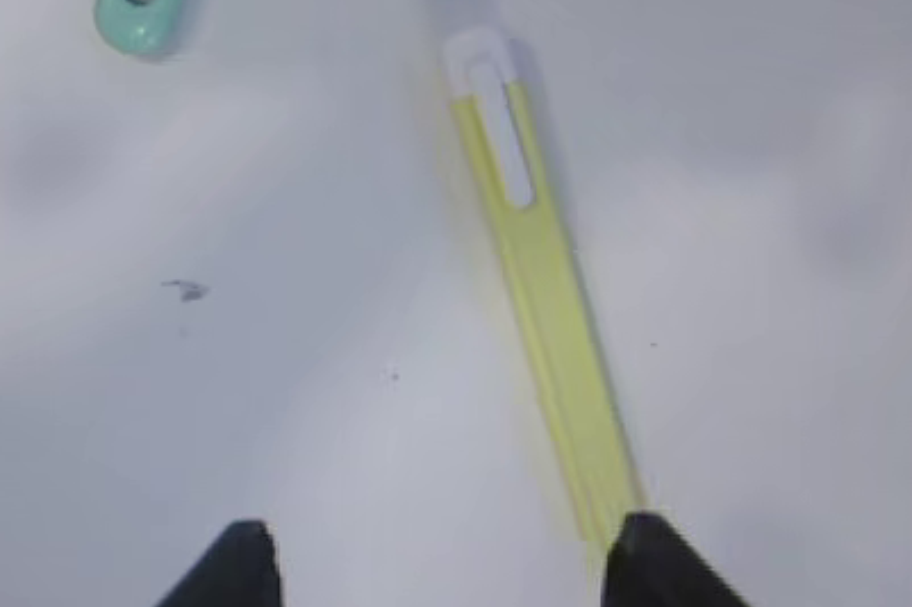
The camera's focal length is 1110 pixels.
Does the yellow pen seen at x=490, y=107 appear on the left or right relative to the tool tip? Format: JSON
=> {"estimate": "right"}
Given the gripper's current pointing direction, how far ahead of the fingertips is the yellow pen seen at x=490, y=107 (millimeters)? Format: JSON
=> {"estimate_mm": 121}
